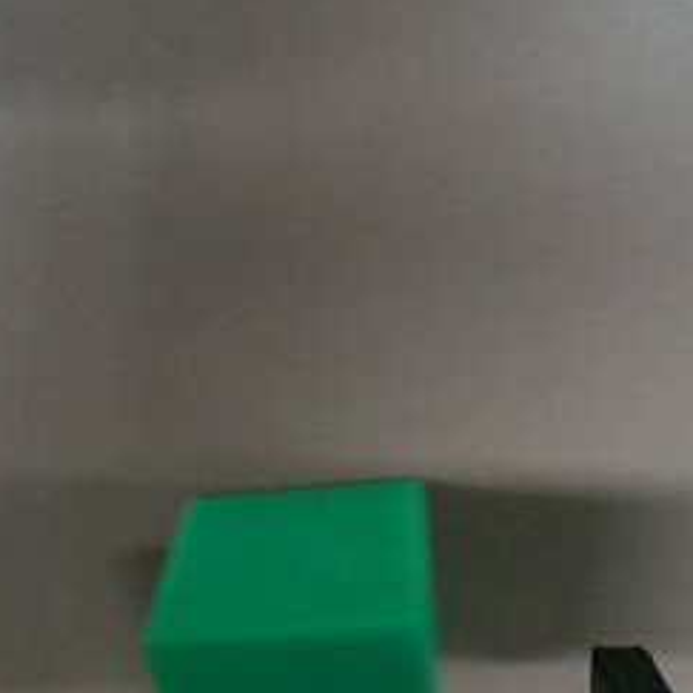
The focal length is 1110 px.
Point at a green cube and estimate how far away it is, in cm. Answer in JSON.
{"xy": [298, 671], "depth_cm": 13.6}
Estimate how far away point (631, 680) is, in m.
0.136
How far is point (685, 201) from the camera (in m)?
0.147
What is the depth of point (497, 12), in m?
0.140
